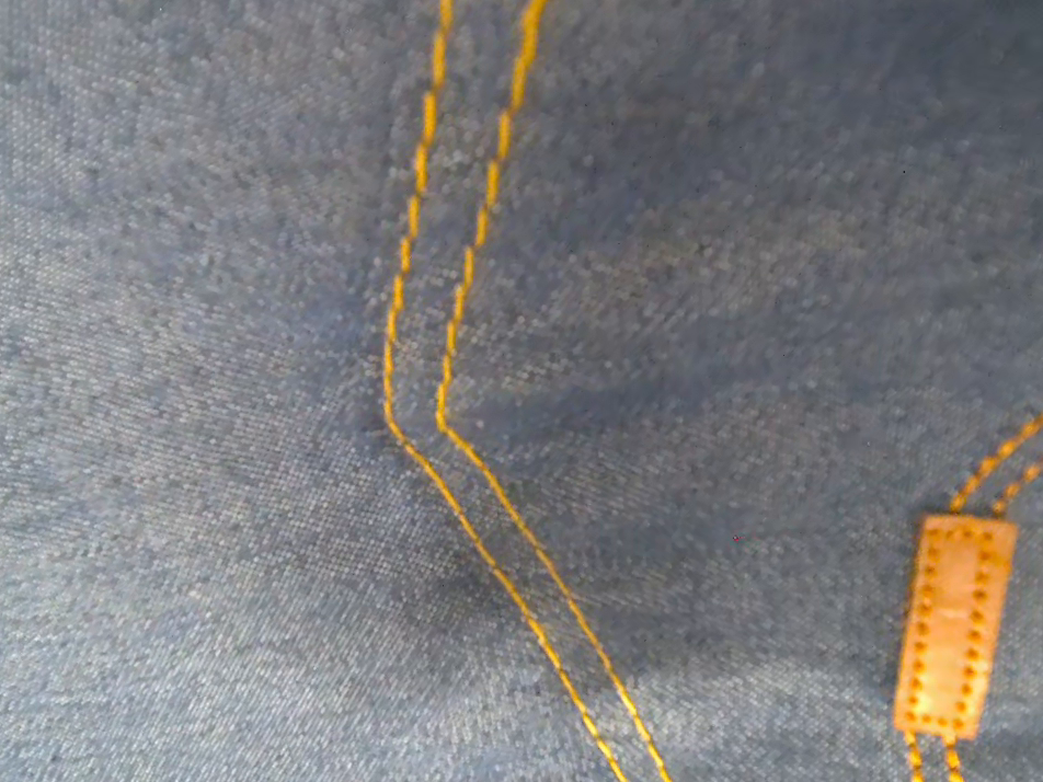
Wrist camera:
Would the small tan tag have to shift to the right or to the left to be centred horizontally in the shot? Answer: left
From what you can see, is the small tan tag too wide to fit between fingers opened to 1.1 inches? Write 1 for yes and 0 for no. Answer: 0
